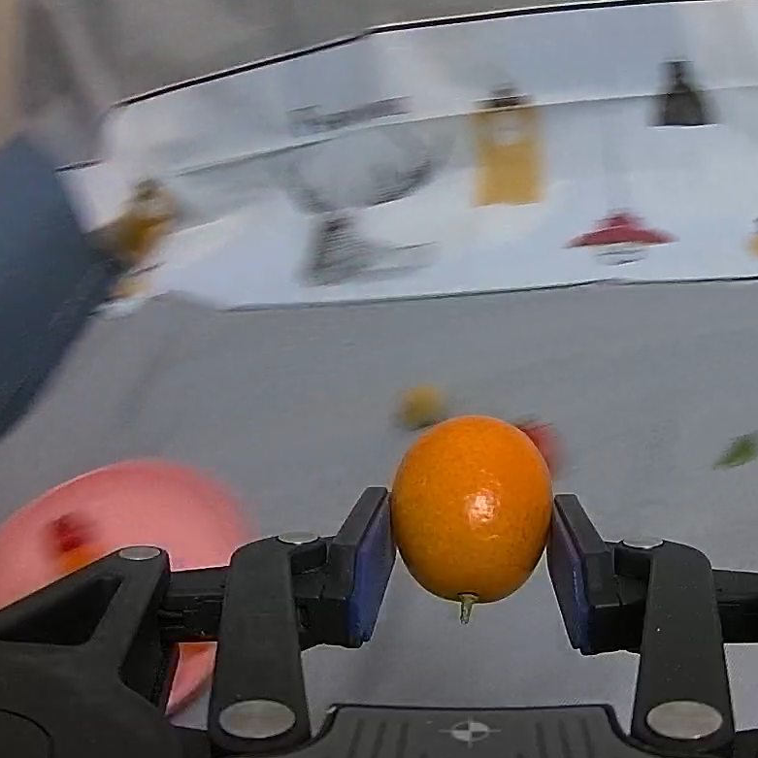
<question>Moving the orange kumquat so it sits at the pink plate @ 130,514: farther from the camera, or closer to the camera?
A) farther B) closer</question>
<answer>A</answer>
<question>If the orange kumquat stays put, which way does the pink plate @ 130,514 go to reach it, right or left?
A) right B) left</question>
<answer>A</answer>
<question>Is the orange kumquat wider than 70 mm in width?
A) No B) Yes</question>
<answer>A</answer>
